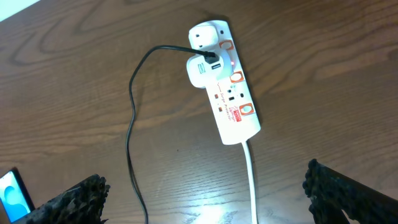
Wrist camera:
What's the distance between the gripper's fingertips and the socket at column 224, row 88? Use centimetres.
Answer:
roughly 24.8 cm
